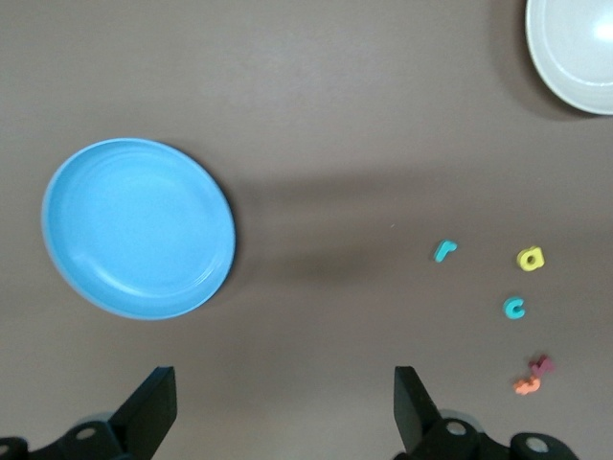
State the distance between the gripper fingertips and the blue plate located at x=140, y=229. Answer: 30.7 centimeters
